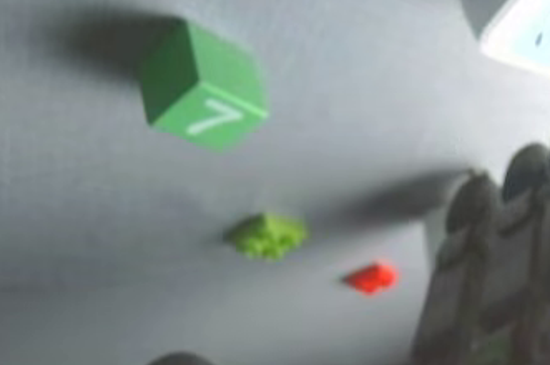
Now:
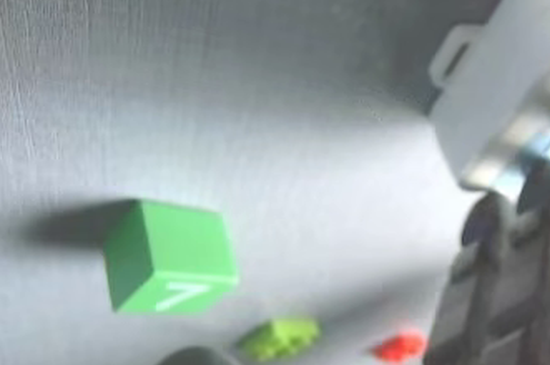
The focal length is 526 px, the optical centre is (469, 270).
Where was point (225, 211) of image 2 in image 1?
[255, 56]
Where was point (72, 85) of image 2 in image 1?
out of view
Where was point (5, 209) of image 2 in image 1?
[60, 2]
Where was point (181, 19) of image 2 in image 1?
out of view
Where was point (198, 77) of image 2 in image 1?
out of view
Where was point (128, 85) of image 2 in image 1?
out of view
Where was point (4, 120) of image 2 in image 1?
out of view
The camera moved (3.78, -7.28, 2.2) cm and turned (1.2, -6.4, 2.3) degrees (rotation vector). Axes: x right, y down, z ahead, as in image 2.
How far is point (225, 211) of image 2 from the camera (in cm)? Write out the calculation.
Match in image 1: (255, 56)
Lens distortion: small
With the camera's turn undone = (255, 56) rotated by (-1.2, 6.4, -2.3) degrees = (314, 84)
Parallax in y = 84 - 211 = -127 px
Pixels from centre = 84 - 270 = -186 px
Depth = (focal length * move down - pixels from centre * move ahead) / parallax = (526 * (-7.28) - (-186) * 2.2) / (-127) = (-3829.28 - (-409.2)) / (-127) = -3420.08 / (-127) = 26.9 cm
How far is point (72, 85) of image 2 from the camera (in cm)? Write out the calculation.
Match in image 1: out of view, so can't triangulate
Estimated depth ≈ 16.5 cm
